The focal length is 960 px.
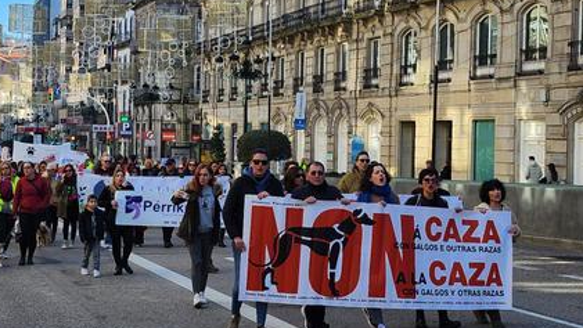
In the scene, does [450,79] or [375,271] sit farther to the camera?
[450,79]

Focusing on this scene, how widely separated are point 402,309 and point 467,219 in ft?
3.90

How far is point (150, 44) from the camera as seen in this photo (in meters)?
66.8

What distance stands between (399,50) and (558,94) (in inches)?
432

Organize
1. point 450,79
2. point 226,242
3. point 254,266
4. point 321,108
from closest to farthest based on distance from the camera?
point 254,266 < point 226,242 < point 450,79 < point 321,108

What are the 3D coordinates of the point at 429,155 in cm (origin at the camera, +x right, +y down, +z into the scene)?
(546, -33, 3806)

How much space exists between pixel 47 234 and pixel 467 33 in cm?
2122

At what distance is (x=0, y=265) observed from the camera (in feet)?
50.7

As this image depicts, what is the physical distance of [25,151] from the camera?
31144mm

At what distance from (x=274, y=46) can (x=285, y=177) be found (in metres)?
40.5

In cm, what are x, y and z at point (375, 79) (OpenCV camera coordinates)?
(377, -377, 4282)

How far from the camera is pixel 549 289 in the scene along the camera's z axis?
1340cm

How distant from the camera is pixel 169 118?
244ft

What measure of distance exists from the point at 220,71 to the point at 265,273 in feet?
175

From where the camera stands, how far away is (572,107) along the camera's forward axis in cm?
3037

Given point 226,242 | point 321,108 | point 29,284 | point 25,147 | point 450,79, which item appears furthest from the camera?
point 321,108

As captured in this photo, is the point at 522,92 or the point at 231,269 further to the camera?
the point at 522,92

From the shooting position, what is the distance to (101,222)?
14.5 metres

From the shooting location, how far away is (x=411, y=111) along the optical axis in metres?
39.6

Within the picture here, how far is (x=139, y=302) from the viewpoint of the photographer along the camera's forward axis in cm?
1169

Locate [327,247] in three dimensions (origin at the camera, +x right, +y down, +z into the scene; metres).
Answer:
(0.36, 0.82, 9.56)

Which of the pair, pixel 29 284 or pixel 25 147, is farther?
pixel 25 147

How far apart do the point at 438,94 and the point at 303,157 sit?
12.6 metres
